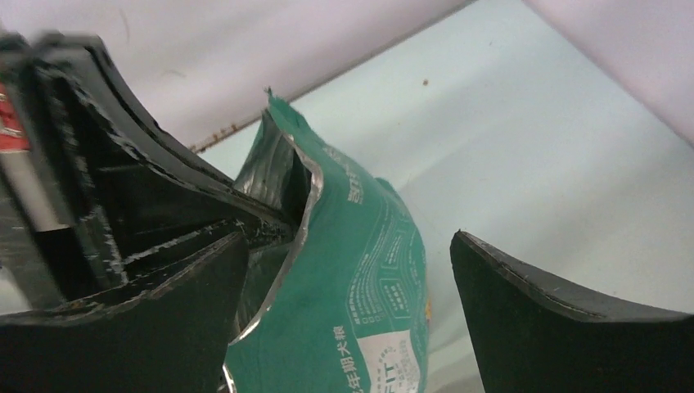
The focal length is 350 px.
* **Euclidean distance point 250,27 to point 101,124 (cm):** 48
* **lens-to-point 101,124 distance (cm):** 11
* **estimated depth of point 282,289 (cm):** 15
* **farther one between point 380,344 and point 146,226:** point 380,344
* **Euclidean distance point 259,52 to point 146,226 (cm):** 50
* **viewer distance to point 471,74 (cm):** 62
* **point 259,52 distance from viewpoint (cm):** 58
